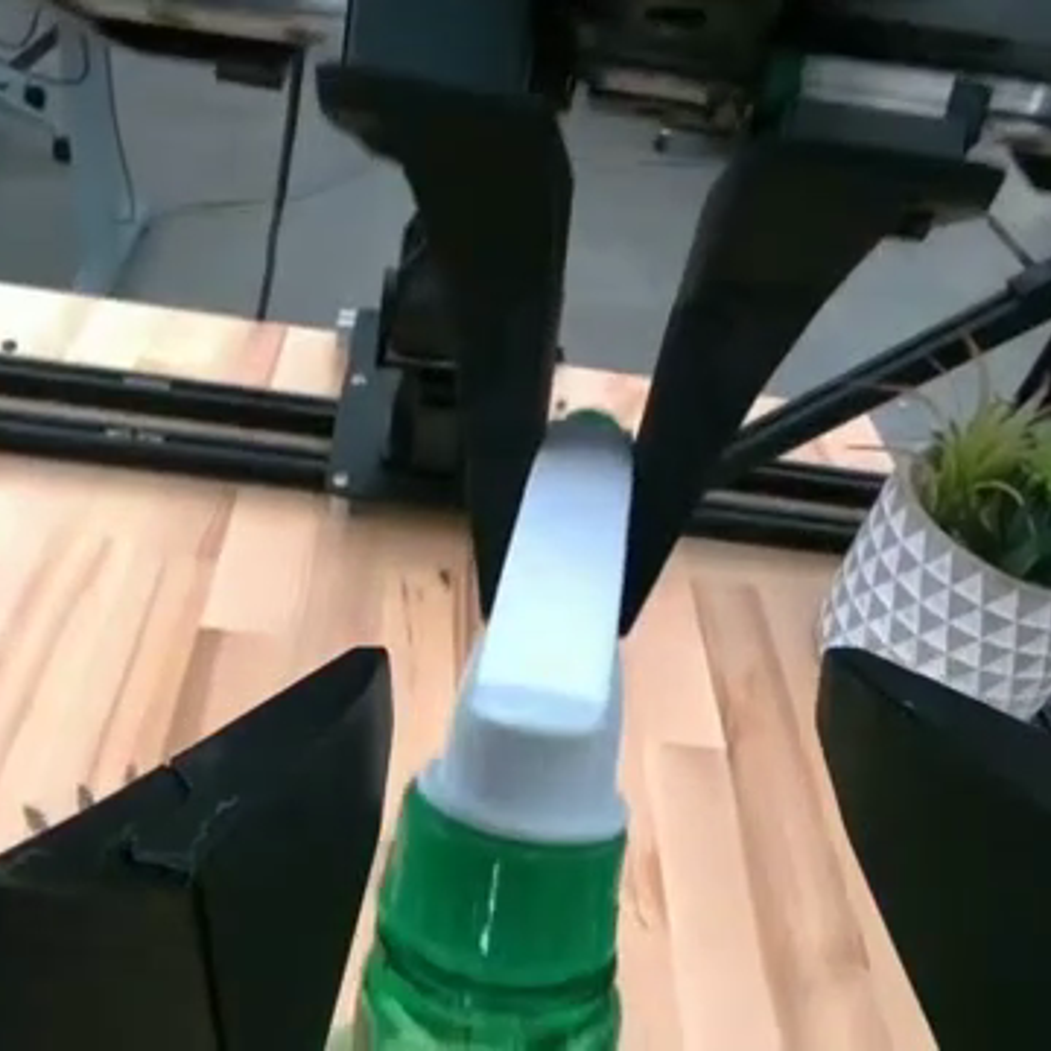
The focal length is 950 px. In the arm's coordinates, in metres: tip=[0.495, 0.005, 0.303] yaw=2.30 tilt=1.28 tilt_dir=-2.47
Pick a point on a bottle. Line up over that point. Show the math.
Bottle: pixel (491, 967)
Going straight down, the gripper lands at: (614, 698)
Gap right in the image ~ -0.011 m
Gap up in the image ~ -0.023 m
Image right, in the arm's axes = (cos(yaw), sin(yaw)) = (cos(2.30), sin(2.30)) = (-0.666, 0.746)
Image up, in the arm's axes = (-sin(yaw), cos(yaw)) = (-0.746, -0.666)
Move = gap right * image right + gap up * image up = -0.011 * (-0.666, 0.746) + (-0.023) * (-0.746, -0.666) = (0.024, 0.007) m
New position = tip + move = (0.495, 0.005) + (0.024, 0.007) = (0.519, 0.012) m
Length of the move = sqrt(0.024**2 + 0.007**2) = 0.025 m
Already lined up (within 0.02 m)? 0.025 >= 0.02, so no
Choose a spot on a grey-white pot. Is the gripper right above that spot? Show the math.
Grey-white pot: pixel (991, 632)
Going straight down, the gripper lands at: (614, 698)
Gap right in the image ~ 0.254 m
Gap up in the image ~ 0.264 m
Image right, in the arm's axes = (cos(yaw), sin(yaw)) = (cos(2.30), sin(2.30)) = (-0.666, 0.746)
Image up, in the arm's axes = (-sin(yaw), cos(yaw)) = (-0.746, -0.666)
Move = gap right * image right + gap up * image up = 0.254 * (-0.666, 0.746) + 0.264 * (-0.746, -0.666) = (-0.366, 0.014) m
New position = tip + move = (0.495, 0.005) + (-0.366, 0.014) = (0.129, 0.019) m
Length of the move = sqrt((-0.366)**2 + 0.014**2) = 0.366 m
Lined up (within 0.02 m)? 0.366 >= 0.02, so no
